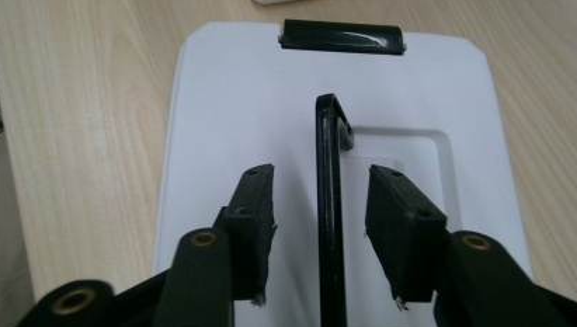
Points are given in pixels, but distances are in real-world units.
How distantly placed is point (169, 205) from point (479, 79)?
0.574ft

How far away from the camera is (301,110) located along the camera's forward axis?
15.3cm

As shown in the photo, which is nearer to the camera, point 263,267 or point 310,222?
point 263,267

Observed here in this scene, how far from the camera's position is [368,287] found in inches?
5.51

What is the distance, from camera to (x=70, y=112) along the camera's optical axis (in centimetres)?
17.2

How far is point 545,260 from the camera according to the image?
0.580ft

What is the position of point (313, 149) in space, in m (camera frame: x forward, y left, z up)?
(0.150, -0.012, 0.007)

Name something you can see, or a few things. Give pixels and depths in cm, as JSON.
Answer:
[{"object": "white lid", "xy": [223, 110], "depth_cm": 15.0}]

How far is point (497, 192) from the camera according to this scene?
0.152 metres

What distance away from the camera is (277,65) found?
158 millimetres

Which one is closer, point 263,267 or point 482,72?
point 263,267

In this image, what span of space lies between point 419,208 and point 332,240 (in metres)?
0.039

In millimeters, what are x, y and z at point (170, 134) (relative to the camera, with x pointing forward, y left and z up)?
(147, 57, 14)

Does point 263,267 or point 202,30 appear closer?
point 263,267

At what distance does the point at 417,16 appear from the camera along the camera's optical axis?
21.4cm

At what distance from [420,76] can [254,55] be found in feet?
0.294

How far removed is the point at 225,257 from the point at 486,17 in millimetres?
255

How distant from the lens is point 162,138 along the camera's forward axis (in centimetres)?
17.3
